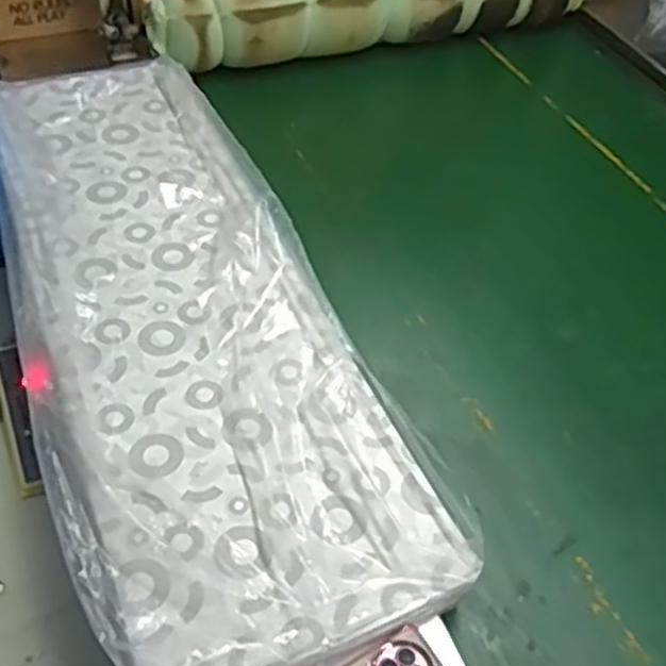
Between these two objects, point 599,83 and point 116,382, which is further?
point 599,83

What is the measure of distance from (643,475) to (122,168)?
725mm

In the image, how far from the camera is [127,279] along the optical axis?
0.875m

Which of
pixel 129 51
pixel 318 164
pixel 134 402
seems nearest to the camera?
pixel 134 402

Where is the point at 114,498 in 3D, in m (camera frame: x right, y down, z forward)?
(-0.191, 0.145, 0.685)

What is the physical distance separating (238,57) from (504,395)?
2.398 feet

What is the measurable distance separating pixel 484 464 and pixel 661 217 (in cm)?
49.4

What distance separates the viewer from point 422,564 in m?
0.662

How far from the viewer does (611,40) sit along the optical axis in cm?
143.7

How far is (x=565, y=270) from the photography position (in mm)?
1011

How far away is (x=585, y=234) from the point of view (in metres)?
1.051

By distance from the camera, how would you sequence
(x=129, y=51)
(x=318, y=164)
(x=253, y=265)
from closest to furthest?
(x=253, y=265)
(x=318, y=164)
(x=129, y=51)

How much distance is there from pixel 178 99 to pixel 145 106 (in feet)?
0.154

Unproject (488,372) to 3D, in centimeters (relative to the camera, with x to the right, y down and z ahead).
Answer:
(17.9, 4.6, 89.6)

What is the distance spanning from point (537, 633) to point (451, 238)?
53.0cm

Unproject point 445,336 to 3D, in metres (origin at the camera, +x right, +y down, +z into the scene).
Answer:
(0.133, 0.005, 0.925)

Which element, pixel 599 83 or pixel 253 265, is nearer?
pixel 253 265

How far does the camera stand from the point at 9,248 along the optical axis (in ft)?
2.947

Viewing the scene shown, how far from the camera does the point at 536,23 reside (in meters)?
1.426

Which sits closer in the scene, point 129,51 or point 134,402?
point 134,402

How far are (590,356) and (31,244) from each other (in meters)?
0.661

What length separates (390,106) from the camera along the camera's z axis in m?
1.275

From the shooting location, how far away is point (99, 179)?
99.7 centimetres
